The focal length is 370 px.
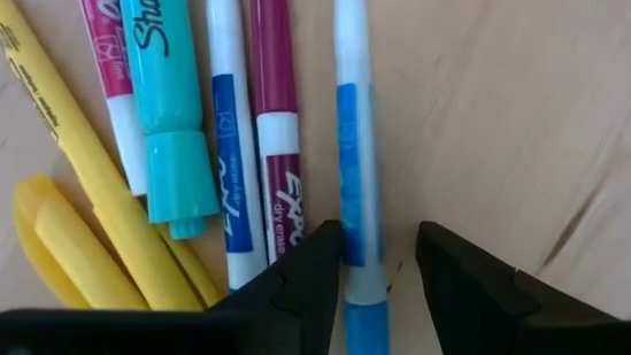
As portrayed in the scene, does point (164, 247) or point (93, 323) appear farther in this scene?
point (164, 247)

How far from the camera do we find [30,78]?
110 mm

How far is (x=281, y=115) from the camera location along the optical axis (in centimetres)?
10.2

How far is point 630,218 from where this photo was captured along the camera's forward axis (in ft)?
0.34

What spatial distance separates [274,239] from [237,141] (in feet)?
0.10

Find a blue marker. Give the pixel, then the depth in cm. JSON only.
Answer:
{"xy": [354, 134], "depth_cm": 10.3}

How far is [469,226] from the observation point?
11.1 cm

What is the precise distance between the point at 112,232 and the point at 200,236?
2.5cm

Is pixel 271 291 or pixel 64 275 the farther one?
pixel 64 275

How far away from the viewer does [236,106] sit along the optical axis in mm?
105

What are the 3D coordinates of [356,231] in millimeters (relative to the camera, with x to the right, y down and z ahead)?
(12, 15, 104)

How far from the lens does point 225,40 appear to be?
0.10 metres

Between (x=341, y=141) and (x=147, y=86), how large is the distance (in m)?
0.05

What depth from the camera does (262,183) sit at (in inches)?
4.21

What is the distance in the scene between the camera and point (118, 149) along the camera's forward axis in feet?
0.37

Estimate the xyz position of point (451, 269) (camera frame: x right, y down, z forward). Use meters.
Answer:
(0.029, 0.020, 0.078)

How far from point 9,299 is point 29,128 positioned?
2.18 inches

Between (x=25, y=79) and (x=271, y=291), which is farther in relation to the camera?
(x=25, y=79)
